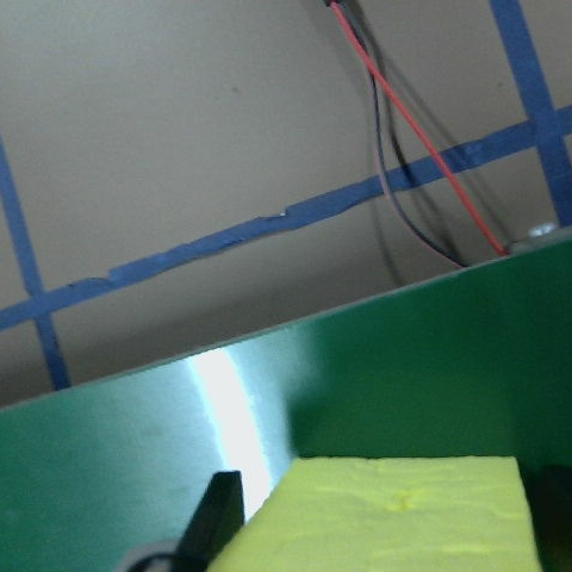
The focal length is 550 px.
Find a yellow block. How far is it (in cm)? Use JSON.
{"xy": [339, 515], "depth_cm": 12.4}
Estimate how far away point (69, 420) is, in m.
0.173
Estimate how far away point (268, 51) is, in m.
0.222
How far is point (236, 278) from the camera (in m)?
0.233
